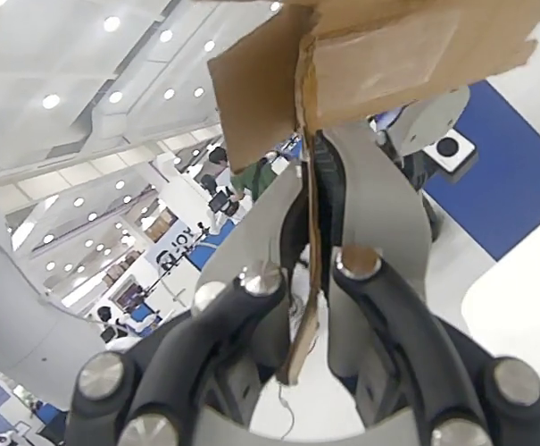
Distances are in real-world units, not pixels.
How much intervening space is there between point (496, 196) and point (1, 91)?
542.3cm

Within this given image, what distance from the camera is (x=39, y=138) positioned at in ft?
19.143

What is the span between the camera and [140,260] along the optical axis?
5.820 m

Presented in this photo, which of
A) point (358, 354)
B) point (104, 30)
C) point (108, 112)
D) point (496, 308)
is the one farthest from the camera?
point (108, 112)

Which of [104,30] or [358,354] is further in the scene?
[104,30]

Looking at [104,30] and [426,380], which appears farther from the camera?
[104,30]

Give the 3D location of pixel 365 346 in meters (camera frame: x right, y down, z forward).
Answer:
(0.019, 0.024, 0.086)

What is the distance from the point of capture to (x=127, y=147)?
6.458m

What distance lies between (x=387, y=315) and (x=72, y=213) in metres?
6.644

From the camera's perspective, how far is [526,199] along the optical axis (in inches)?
54.43

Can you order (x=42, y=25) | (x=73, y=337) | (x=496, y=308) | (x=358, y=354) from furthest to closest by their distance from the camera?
(x=42, y=25) > (x=496, y=308) > (x=73, y=337) > (x=358, y=354)

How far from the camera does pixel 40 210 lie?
19.667ft

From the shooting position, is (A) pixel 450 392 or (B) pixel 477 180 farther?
(B) pixel 477 180

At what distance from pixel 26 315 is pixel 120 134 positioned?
21.042ft

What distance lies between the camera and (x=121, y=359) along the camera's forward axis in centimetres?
8.0

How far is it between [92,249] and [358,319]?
659.1 centimetres

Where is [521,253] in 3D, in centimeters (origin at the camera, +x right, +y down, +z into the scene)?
(37.8, 4.6, 62.3)

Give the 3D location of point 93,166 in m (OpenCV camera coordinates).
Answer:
(-2.469, -0.806, 6.239)

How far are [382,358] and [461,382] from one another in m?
0.015

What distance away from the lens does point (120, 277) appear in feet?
19.186

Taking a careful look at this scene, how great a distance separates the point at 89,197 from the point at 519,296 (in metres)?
6.322

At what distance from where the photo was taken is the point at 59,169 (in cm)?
605.1

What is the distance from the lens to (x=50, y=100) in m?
5.588
